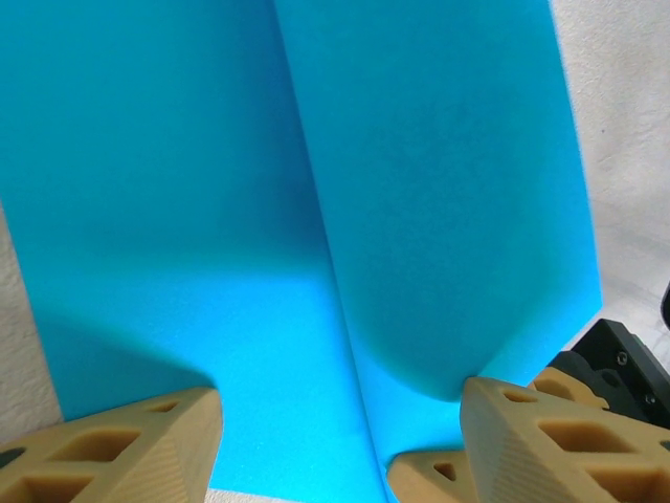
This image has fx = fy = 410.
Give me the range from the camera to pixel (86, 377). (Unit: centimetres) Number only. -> 7.2
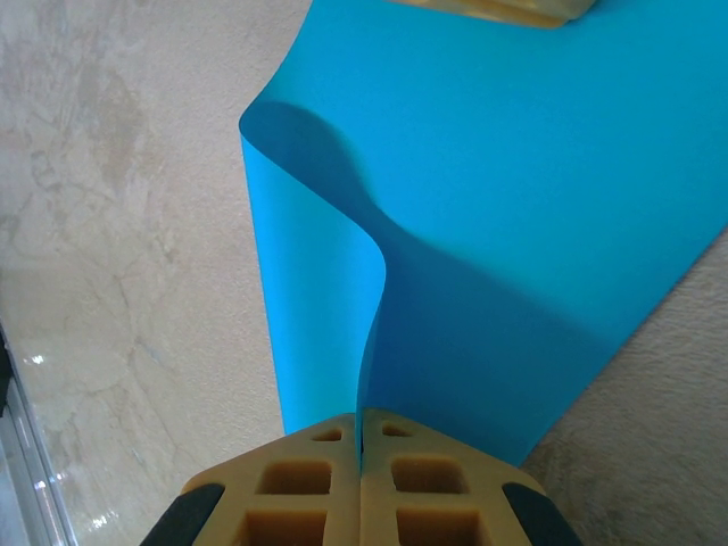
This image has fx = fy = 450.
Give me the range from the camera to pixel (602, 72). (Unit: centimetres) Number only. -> 6.5
